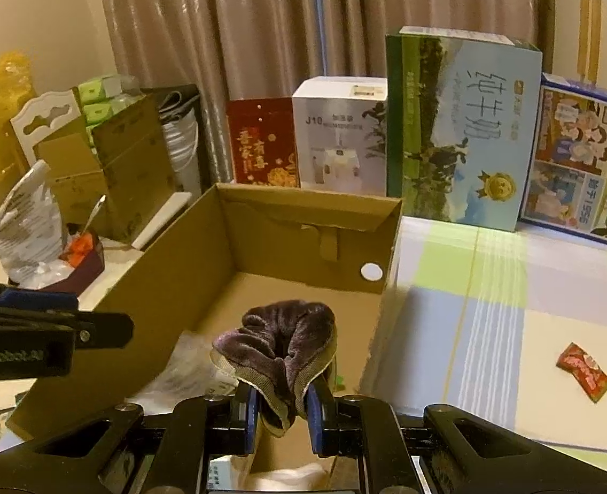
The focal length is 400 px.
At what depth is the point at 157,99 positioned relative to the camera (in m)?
1.400

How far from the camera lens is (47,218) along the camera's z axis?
38.82 inches

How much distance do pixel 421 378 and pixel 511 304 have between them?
0.161 meters

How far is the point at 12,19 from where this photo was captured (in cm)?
113.9

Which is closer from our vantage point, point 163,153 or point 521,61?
point 521,61

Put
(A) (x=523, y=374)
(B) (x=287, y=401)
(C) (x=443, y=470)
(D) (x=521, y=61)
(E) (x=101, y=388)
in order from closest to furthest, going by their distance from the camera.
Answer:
(C) (x=443, y=470) → (B) (x=287, y=401) → (E) (x=101, y=388) → (A) (x=523, y=374) → (D) (x=521, y=61)

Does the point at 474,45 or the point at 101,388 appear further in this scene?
the point at 474,45

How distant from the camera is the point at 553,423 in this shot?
0.301 meters

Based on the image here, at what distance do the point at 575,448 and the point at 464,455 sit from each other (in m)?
0.340

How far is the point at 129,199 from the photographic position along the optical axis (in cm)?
118.9

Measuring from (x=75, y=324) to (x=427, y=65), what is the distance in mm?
473

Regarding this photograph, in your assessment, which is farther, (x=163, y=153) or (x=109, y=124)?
(x=163, y=153)

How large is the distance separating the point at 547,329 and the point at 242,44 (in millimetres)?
1463

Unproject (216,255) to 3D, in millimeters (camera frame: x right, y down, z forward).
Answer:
(-103, 9, 469)

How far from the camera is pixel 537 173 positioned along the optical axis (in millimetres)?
514

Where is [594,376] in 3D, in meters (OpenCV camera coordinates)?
(0.306, 0.125, 0.319)

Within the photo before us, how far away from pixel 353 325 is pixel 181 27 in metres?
1.550

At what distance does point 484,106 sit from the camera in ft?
1.499

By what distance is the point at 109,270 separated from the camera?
101.8 cm

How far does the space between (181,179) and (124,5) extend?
923 mm

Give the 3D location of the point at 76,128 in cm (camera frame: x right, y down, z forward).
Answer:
(-80.0, -44.2, 122.3)

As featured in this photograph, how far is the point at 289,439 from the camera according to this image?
1.047 feet

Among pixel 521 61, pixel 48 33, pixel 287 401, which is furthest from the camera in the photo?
pixel 48 33
